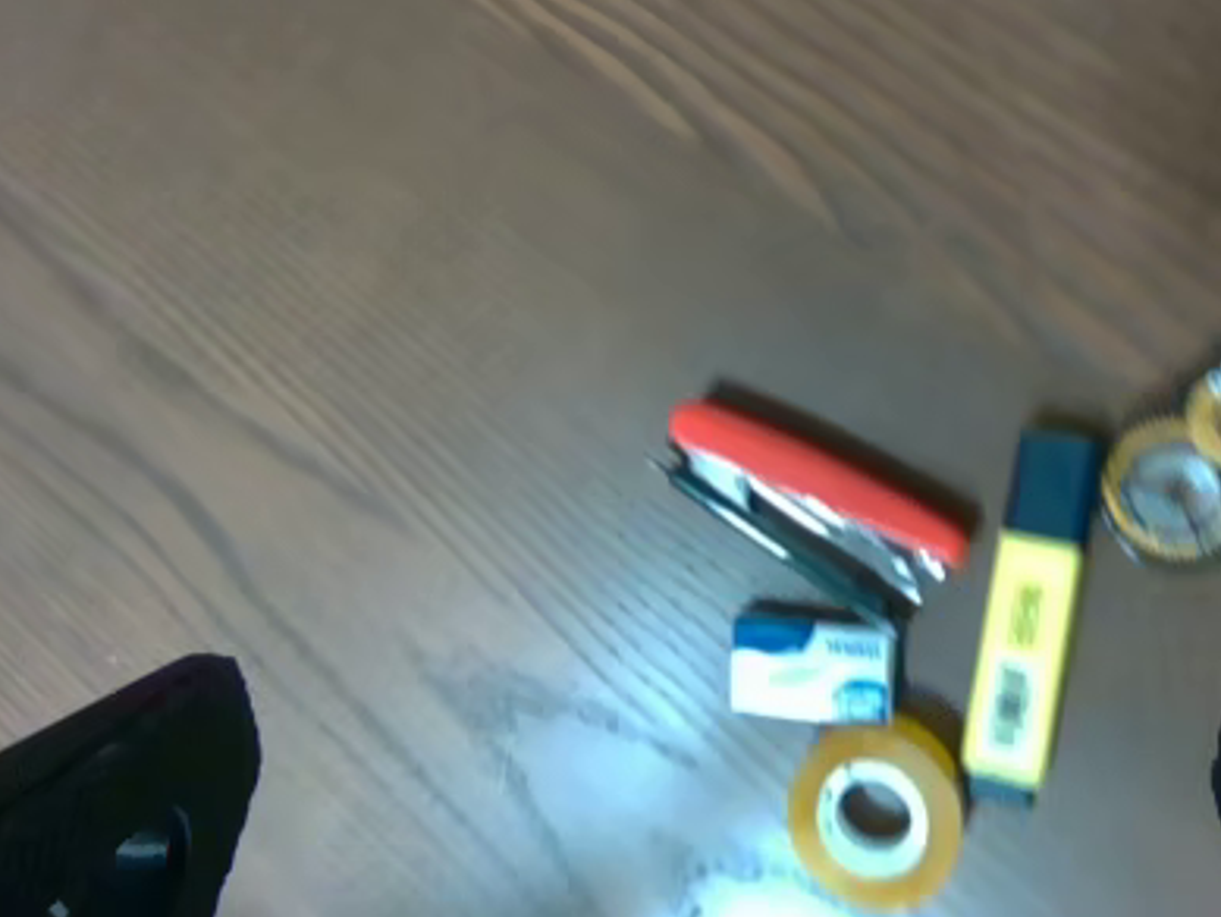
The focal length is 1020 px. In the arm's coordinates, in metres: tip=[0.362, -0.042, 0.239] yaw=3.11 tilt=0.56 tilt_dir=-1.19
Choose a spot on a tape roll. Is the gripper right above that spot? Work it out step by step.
Tape roll: at (877, 855)
Going straight down, the gripper lands at: (903, 504)
Offset right in the image ≈ -0.009 m
Offset up in the image ≈ -0.110 m
Image right, in the arm's axes = (cos(yaw), sin(yaw)) = (cos(3.11), sin(3.11)) = (-1.000, 0.032)
Image up, in the arm's axes = (-sin(yaw), cos(yaw)) = (-0.032, -1.000)
Move = offset right * image right + offset up * image up = -0.009 * (-1.000, 0.032) + (-0.110) * (-0.032, -1.000) = (0.013, 0.110) m
Goal = tip + move = (0.362, -0.042) + (0.013, 0.110) = (0.375, 0.068) m
Length of the move = sqrt(0.013^2 + 0.110^2) = 0.111 m
Lined up (within 0.02 m)? 0.111 >= 0.02, so no
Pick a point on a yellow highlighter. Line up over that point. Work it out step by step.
Yellow highlighter: at (1056, 469)
Going straight down, the gripper lands at: (903, 504)
Offset right in the image ≈ 0.046 m
Offset up in the image ≈ 0.011 m
Image right, in the arm's axes = (cos(yaw), sin(yaw)) = (cos(3.11), sin(3.11)) = (-1.000, 0.032)
Image up, in the arm's axes = (-sin(yaw), cos(yaw)) = (-0.032, -1.000)
Move = offset right * image right + offset up * image up = 0.046 * (-1.000, 0.032) + 0.011 * (-0.032, -1.000) = (-0.046, -0.010) m
Goal = tip + move = (0.362, -0.042) + (-0.046, -0.010) = (0.316, -0.052) m
Length of the move = sqrt((-0.046)^2 + (-0.010)^2) = 0.047 m
Lined up to begin with (within 0.02 m)? 0.047 >= 0.02, so no
